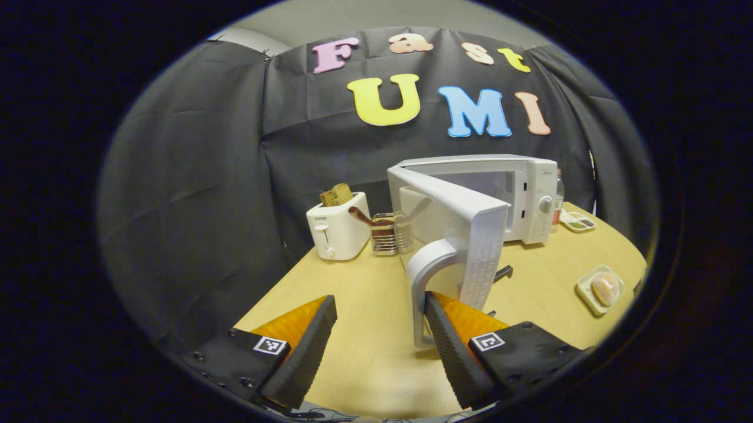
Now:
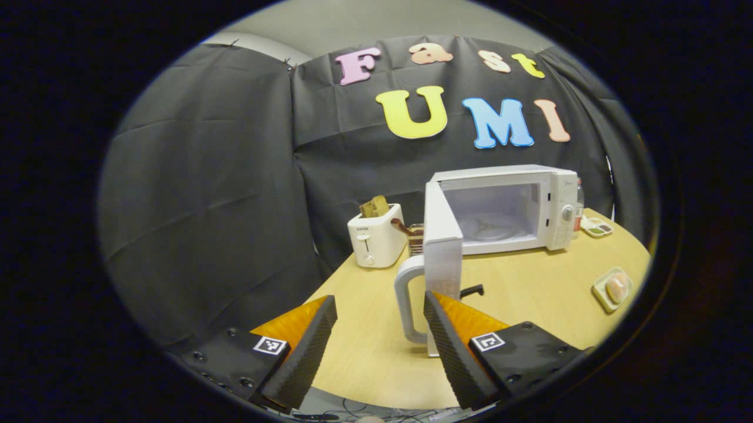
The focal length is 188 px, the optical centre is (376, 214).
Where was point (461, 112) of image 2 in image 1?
[436, 100]
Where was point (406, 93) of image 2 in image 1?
[379, 80]
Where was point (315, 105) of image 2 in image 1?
[286, 93]
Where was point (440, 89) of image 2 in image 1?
[415, 77]
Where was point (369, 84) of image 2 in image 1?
[342, 73]
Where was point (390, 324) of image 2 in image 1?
[347, 322]
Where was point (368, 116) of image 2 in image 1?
[338, 103]
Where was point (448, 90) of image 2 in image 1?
[424, 78]
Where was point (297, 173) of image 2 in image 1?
[262, 162]
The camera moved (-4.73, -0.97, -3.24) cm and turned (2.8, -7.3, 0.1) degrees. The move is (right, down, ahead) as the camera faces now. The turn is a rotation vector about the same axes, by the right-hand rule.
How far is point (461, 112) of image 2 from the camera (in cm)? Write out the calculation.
In image 1: (436, 100)
Lens distortion: too large to triangulate
Depth by eye ≈ 75.0 cm
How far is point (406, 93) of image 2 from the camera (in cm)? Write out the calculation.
In image 1: (379, 80)
Lens distortion: too large to triangulate
Depth by eye ≈ 78.6 cm
